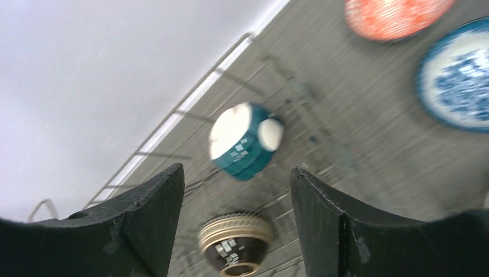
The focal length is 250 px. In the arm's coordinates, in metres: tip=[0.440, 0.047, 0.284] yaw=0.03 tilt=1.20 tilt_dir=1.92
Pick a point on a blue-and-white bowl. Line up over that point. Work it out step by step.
Blue-and-white bowl: pixel (452, 77)
Where the gripper would land: (354, 186)
Gap right in the image ≈ 0.125 m
Gap up in the image ≈ 0.121 m
Image right, in the arm's axes = (cos(yaw), sin(yaw)) = (cos(0.03), sin(0.03)) = (1.000, 0.030)
Image up, in the arm's axes = (-sin(yaw), cos(yaw)) = (-0.030, 1.000)
Move = gap right · image right + gap up · image up = 0.125 · (1.000, 0.030) + 0.121 · (-0.030, 1.000) = (0.121, 0.125) m
New position = tip + move = (0.440, 0.047) + (0.121, 0.125) = (0.561, 0.172) m
Distance to move = √(0.121² + 0.125²) = 0.174 m
Lined up to begin with (within 0.02 m)? 0.174 ≥ 0.02, so no
